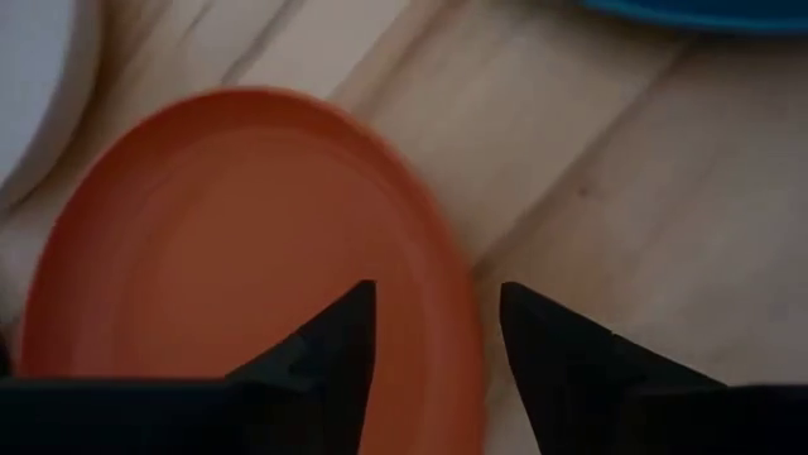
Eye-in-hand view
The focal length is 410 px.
horizontal and vertical fingertip correction for the blue plate at 750,20 = Right 8.8 centimeters / up 7.3 centimeters
forward reach from fingertips to the blue plate at 750,20 = 3.3 centimeters
